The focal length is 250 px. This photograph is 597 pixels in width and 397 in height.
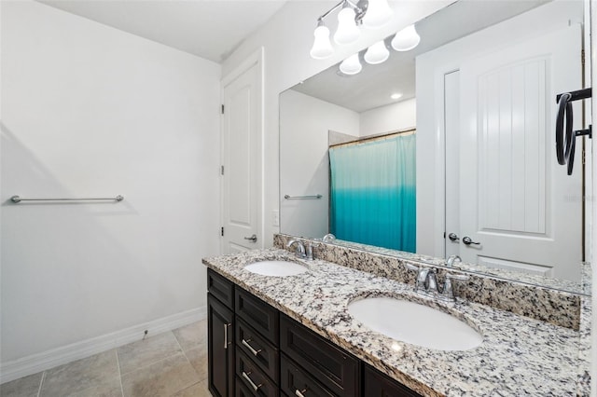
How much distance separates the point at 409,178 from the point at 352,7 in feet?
3.02

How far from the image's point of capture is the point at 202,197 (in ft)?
8.13

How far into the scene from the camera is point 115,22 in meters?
1.95

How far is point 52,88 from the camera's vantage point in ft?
5.82

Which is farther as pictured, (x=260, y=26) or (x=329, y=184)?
(x=260, y=26)

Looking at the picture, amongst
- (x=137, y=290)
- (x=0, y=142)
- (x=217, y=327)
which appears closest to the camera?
(x=217, y=327)

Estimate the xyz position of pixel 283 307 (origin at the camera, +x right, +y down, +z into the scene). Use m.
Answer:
(-0.05, 0.37, 0.86)

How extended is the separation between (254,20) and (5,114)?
1.77m

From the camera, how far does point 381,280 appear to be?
1102 mm

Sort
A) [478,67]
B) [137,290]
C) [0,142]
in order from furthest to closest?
[137,290] → [0,142] → [478,67]

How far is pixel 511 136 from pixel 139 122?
8.01ft

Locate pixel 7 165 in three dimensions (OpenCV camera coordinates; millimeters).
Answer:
(-1872, -213, 1638)

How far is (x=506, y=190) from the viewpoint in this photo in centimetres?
86

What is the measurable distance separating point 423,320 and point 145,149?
2.31m

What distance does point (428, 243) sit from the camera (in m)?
1.08

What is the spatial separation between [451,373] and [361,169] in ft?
3.20

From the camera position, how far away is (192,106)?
2.40 metres

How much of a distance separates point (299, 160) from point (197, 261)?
4.95 feet

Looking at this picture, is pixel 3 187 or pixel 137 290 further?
pixel 137 290

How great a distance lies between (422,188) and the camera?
1.09 metres

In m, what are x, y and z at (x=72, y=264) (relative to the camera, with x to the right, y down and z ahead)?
(-1.65, 0.48, 1.86)

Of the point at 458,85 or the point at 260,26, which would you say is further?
the point at 260,26

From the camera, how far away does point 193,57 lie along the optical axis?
2402mm
